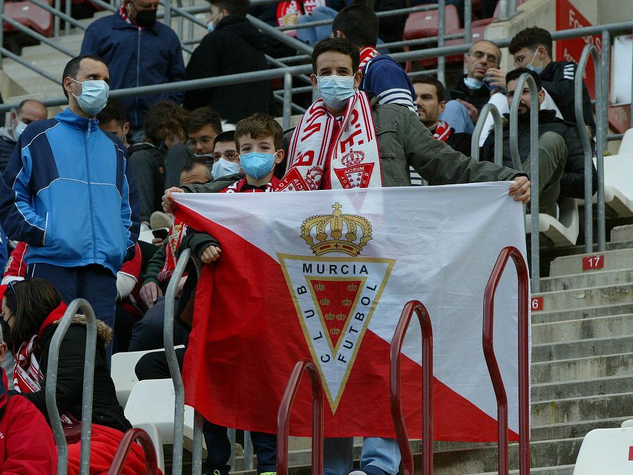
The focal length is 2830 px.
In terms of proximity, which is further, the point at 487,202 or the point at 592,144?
the point at 592,144

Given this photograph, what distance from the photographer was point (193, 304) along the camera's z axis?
13.0 m

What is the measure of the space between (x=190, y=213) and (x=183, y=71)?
1190 centimetres

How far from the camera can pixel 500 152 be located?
1742 cm

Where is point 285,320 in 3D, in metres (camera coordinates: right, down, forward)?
(-0.14, 0.37, 12.66)

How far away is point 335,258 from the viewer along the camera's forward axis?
12570 mm

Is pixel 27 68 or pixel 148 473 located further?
pixel 27 68

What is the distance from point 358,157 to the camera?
42.6ft

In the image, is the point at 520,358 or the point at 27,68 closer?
the point at 520,358

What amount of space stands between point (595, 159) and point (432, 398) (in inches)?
323

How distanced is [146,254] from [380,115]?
6.40 metres

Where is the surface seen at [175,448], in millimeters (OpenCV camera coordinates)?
(-594, 889, 11938)

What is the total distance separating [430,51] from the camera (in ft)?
67.7

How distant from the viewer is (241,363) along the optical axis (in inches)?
501

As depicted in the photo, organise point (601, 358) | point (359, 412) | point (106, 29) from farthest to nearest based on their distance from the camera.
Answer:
point (106, 29)
point (601, 358)
point (359, 412)

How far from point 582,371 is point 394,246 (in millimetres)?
2396

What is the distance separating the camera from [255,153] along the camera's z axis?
13867 millimetres

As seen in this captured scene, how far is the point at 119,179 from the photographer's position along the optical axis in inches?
634

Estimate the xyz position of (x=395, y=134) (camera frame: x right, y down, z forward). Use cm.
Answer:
(36, -48, 1303)

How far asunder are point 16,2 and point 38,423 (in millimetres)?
23531

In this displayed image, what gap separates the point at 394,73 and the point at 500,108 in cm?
486

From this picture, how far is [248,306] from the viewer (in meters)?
12.7

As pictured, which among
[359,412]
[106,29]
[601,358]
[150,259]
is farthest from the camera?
[106,29]
